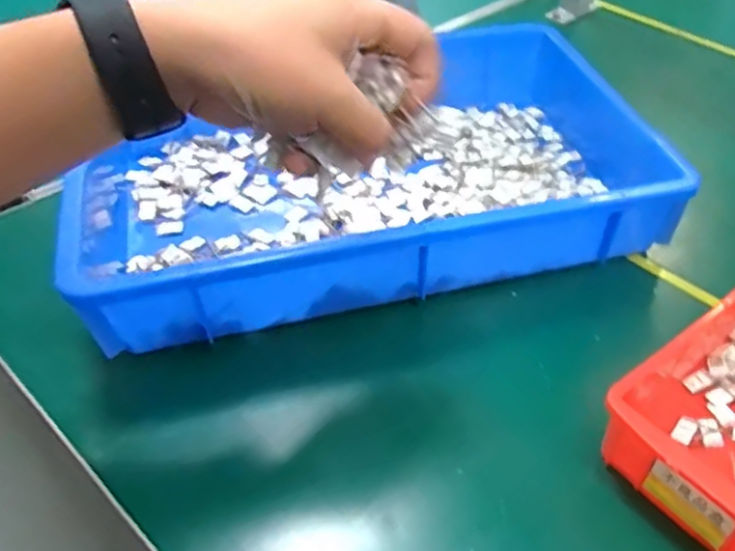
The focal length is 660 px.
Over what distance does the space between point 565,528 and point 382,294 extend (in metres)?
0.20

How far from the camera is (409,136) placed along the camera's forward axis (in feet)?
1.19

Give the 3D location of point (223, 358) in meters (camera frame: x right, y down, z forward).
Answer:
(-0.094, 0.058, 0.461)

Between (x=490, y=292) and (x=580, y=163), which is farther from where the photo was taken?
(x=580, y=163)

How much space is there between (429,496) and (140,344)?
0.21m

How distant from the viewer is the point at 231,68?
319 millimetres

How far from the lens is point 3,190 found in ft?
1.06

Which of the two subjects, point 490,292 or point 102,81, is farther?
point 490,292

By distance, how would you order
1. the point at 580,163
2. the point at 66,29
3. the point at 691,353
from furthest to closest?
the point at 580,163 → the point at 691,353 → the point at 66,29

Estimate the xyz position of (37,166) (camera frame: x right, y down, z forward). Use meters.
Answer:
(-0.145, -0.048, 0.324)

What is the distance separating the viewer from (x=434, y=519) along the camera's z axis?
1.198ft

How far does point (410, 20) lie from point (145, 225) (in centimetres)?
30.8

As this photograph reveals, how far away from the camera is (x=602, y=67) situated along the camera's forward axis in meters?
0.85

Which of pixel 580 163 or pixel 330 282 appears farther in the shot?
pixel 580 163

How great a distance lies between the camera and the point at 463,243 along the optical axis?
447mm

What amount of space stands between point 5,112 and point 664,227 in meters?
0.43

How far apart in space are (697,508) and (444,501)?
142 mm

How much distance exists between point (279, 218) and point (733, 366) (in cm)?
36.6

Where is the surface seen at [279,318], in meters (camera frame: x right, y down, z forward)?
(-0.058, 0.031, 0.470)

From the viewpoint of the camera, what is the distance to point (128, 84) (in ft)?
1.02

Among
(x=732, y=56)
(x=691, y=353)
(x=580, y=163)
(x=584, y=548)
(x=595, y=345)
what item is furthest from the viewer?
(x=732, y=56)

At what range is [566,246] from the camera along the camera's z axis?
48.1cm

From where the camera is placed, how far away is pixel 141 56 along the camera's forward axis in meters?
0.31
